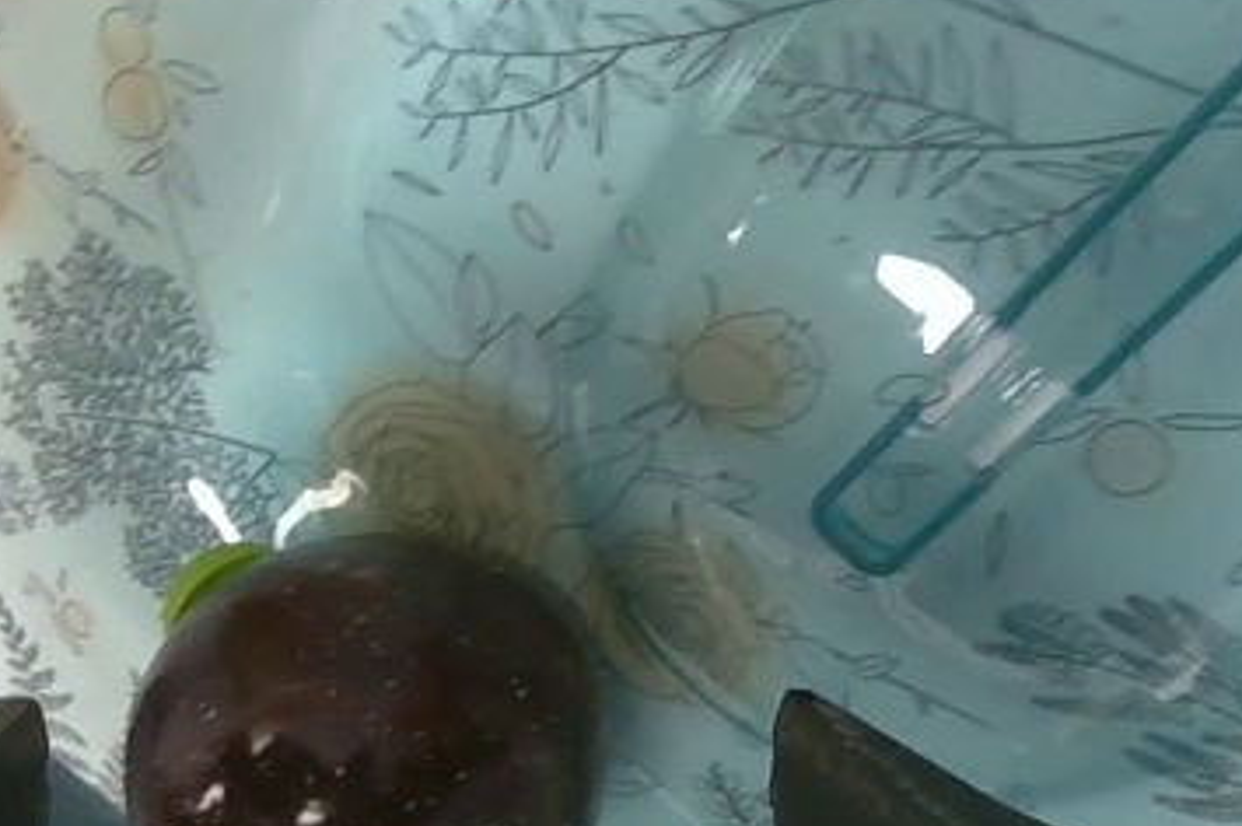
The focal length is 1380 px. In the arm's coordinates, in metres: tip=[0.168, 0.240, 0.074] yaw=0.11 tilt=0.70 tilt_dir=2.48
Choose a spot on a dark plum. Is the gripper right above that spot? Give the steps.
Dark plum: pixel (362, 747)
Going straight down, the gripper lands at: (636, 540)
Offset right in the image ≈ -0.012 m
Offset up in the image ≈ -0.011 m
Image right, in the arm's axes = (cos(yaw), sin(yaw)) = (cos(0.11), sin(0.11)) = (0.994, 0.110)
Image up, in the arm's axes = (-sin(yaw), cos(yaw)) = (-0.110, 0.994)
Move = offset right × image right + offset up × image up = -0.012 × (0.994, 0.110) + (-0.011) × (-0.110, 0.994) = (-0.011, -0.012) m
Goal = tip + move = (0.168, 0.240) + (-0.011, -0.012) = (0.157, 0.228) m
Distance to move = √((-0.011)² + (-0.012)²) = 0.016 m
Lined up (within 0.02 m)? 0.016 < 0.02, so yes
